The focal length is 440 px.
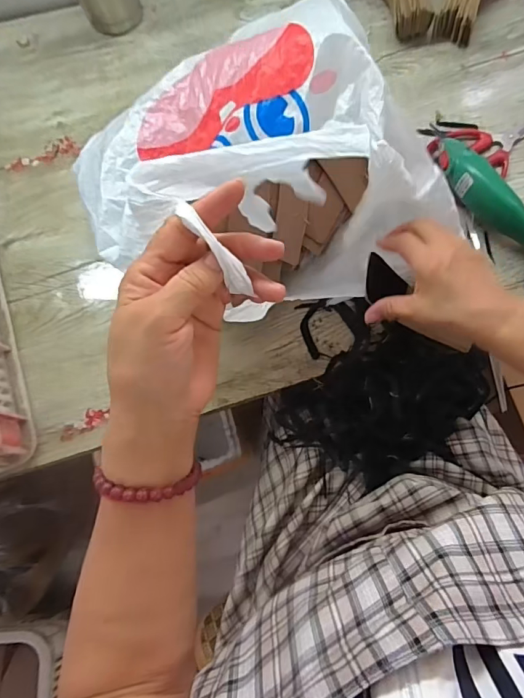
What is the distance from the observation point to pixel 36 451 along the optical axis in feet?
1.64

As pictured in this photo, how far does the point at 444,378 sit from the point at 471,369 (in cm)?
3.4

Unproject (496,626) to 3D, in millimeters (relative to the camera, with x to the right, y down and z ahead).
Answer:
(117, 138, 196)

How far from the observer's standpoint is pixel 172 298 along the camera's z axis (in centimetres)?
25.2

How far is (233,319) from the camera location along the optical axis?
37.3 centimetres

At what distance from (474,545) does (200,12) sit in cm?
75.6

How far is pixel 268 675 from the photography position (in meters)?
0.23

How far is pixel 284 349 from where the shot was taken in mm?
498

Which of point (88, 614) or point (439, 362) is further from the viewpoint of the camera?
point (439, 362)

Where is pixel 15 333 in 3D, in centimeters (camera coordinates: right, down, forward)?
(-26.5, -1.4, 54.3)

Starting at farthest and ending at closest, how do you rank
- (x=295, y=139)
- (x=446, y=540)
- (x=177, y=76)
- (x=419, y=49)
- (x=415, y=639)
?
(x=419, y=49)
(x=177, y=76)
(x=295, y=139)
(x=446, y=540)
(x=415, y=639)

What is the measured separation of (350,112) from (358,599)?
36.5 centimetres

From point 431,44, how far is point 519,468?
58.1cm

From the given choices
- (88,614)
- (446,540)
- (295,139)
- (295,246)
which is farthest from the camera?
(295,246)

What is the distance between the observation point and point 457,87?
56.9 centimetres

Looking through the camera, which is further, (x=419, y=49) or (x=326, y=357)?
(x=419, y=49)

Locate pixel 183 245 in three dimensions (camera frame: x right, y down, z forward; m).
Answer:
(-0.042, -0.059, 0.271)

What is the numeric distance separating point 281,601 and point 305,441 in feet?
0.69

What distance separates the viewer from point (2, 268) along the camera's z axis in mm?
574

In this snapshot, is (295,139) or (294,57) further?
(294,57)

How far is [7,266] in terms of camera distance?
0.58 metres

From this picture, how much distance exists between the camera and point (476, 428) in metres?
0.45

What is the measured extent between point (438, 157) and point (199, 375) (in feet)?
1.39
